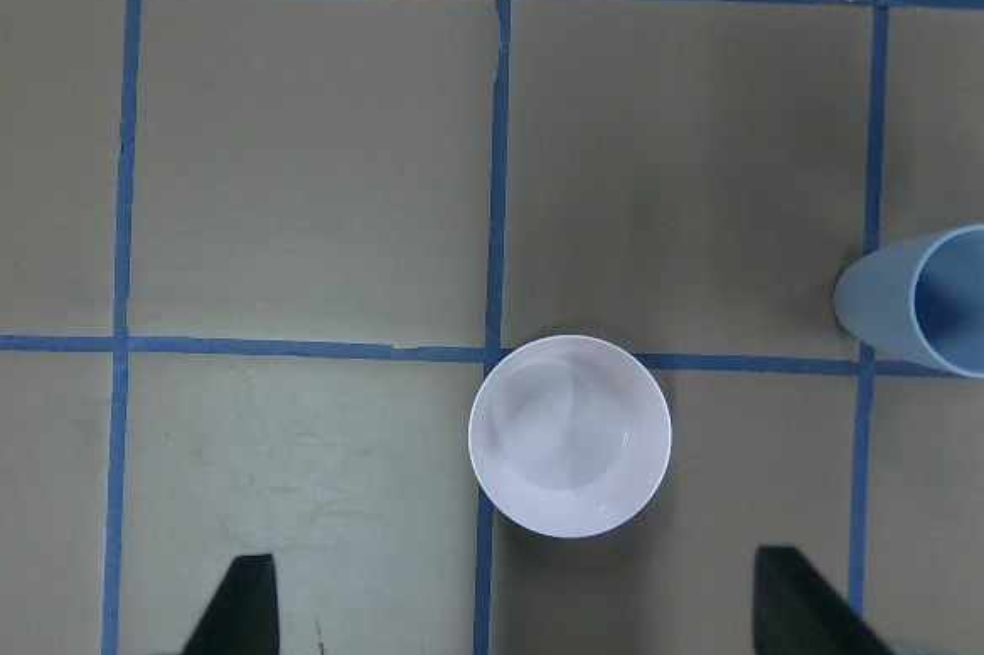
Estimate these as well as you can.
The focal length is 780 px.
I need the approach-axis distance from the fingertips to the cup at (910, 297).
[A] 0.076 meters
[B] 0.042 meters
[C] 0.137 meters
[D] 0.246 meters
[D]
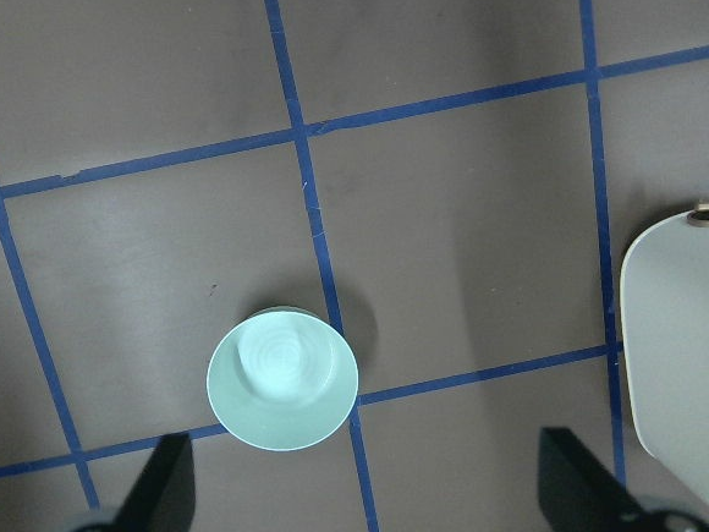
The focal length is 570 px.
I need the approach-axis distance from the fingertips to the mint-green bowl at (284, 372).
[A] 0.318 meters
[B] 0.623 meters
[A]
